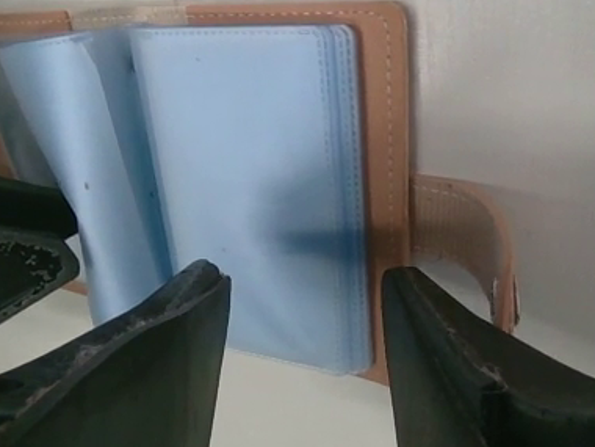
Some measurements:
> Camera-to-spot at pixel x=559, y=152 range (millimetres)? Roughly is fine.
129 mm
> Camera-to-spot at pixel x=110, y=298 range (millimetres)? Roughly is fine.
201 mm
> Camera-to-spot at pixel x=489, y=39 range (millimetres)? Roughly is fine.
127 mm
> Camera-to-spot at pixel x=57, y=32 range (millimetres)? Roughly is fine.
186 mm
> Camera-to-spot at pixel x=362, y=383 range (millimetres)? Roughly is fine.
185 mm
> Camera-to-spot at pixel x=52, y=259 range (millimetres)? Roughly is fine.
182 mm
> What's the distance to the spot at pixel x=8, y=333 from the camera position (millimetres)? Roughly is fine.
279 mm
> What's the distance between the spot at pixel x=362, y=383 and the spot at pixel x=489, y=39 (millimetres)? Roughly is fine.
106 mm
